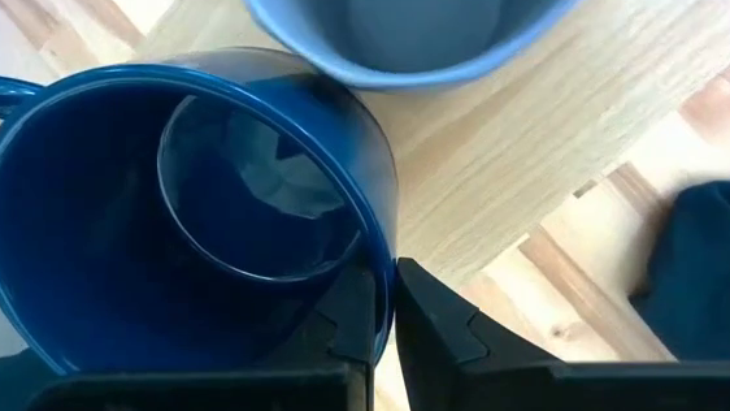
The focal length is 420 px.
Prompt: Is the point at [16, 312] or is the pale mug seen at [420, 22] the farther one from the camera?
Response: The pale mug seen at [420, 22] is the farther one.

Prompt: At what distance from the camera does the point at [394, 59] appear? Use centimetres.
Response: The point at [394, 59] sits about 19.3 centimetres away.

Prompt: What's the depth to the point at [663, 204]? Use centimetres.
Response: That's 31.3 centimetres.

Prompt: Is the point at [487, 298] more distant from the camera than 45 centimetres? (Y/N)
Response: N

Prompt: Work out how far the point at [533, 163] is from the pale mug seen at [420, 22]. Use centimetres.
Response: Around 8.0 centimetres.

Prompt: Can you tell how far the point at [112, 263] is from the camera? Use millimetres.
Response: Looks like 133 millimetres.

